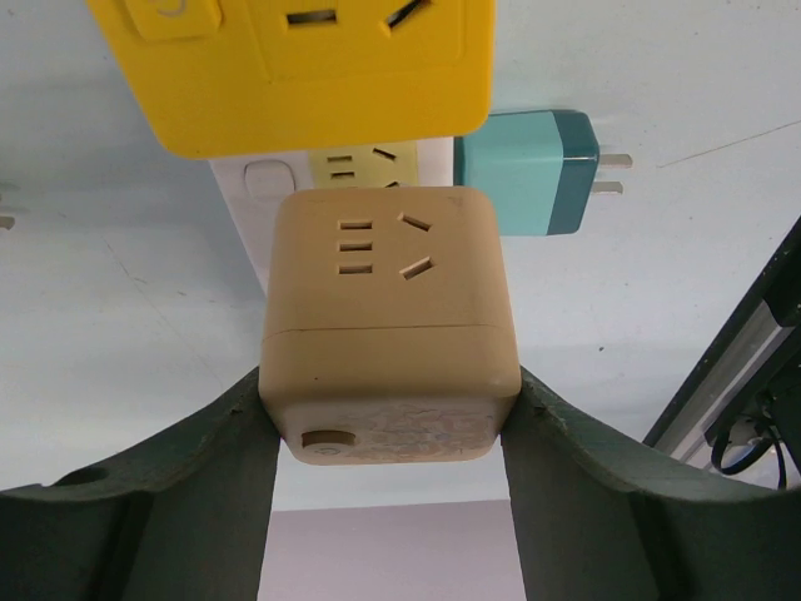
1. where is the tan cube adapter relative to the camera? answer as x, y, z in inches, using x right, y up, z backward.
-0.1, -0.1, -4.6
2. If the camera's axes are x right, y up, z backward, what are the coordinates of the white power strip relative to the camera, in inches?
-2.0, 1.2, -7.4
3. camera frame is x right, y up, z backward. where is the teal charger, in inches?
1.6, 1.7, -7.2
